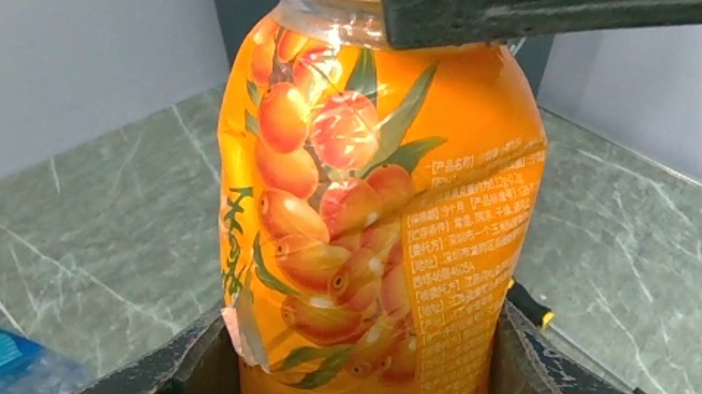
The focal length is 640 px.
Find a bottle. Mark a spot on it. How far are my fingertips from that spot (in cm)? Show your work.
Where the fingertips would meet: pixel (375, 311), depth ≈ 14.9 cm
Bottle: pixel (383, 141), depth ≈ 9.4 cm
Forward = object depth - fingertip depth = 9.4 - 14.9 = -5.5 cm
Right of the fingertips ≈ 0.3 cm
Down from the fingertips ≈ -3.2 cm
Total distance = √(forward² + right² + down²) = √((-5.5)² + 0.3² + (-3.2)²) = 6.4 cm
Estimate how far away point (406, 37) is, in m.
0.084
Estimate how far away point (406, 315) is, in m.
0.108
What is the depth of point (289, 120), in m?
0.095
